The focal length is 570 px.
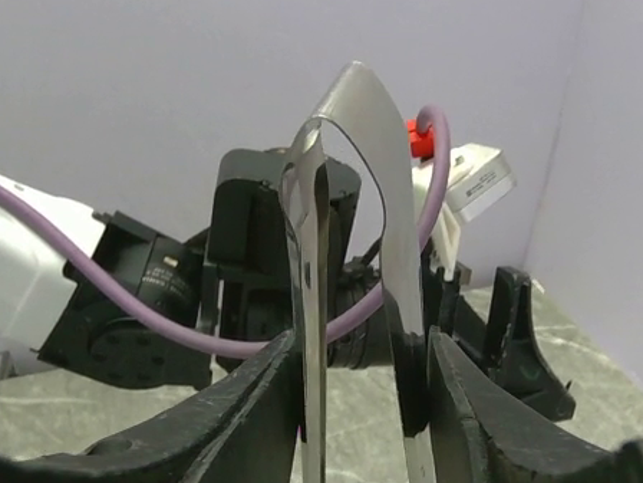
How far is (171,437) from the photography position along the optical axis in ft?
0.264

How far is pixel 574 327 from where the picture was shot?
0.721 meters

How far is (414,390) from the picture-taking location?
12.2cm

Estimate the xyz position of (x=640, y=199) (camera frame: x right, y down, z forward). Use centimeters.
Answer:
(36.6, -4.9, 61.3)

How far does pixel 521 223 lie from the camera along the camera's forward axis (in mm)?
815

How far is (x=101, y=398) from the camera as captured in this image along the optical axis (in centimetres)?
64.3

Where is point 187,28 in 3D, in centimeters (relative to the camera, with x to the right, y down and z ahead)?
(-12.8, -20.6, 57.6)

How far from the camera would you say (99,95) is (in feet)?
1.924

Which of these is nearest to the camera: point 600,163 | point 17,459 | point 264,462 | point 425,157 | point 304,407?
point 264,462

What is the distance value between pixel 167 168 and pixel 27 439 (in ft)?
1.028

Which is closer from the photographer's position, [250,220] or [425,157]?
[250,220]

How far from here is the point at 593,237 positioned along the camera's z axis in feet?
2.278

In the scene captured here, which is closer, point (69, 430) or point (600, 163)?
point (69, 430)

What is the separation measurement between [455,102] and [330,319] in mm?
473

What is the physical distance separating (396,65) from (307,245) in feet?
1.914

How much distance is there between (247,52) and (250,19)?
32 mm

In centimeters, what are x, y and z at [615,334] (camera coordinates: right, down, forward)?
(36.9, 11.6, 66.8)

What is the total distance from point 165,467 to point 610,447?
61.8cm

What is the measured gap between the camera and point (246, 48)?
1.961ft

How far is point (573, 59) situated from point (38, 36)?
59.6cm

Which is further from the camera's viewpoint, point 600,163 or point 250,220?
point 600,163

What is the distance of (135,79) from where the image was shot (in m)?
0.586

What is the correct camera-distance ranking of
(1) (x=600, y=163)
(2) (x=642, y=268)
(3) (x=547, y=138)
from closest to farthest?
(2) (x=642, y=268), (1) (x=600, y=163), (3) (x=547, y=138)
